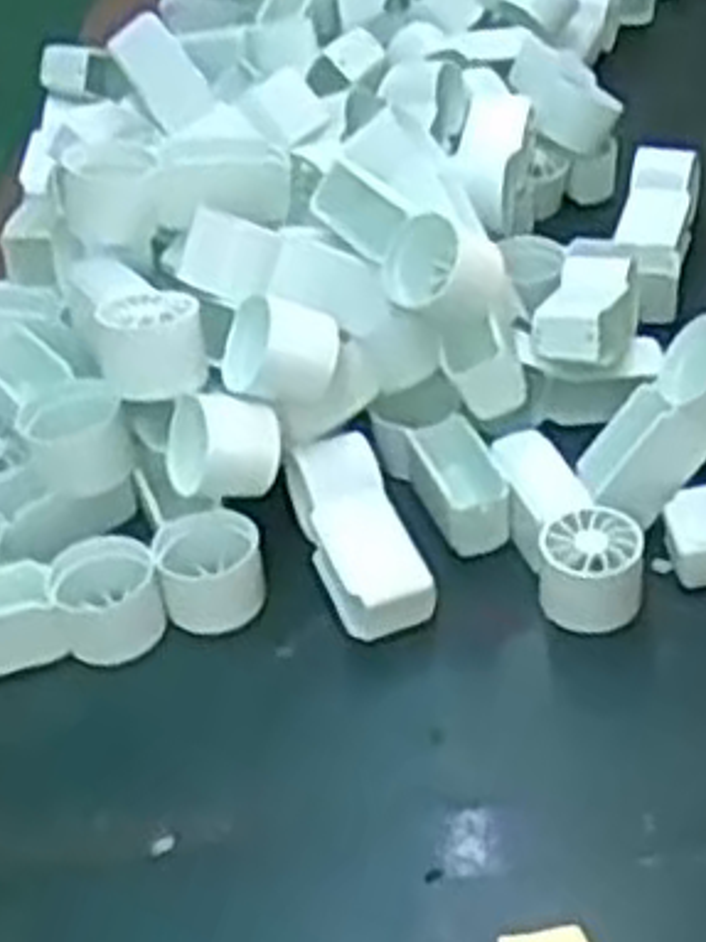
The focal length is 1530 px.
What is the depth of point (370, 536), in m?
0.588
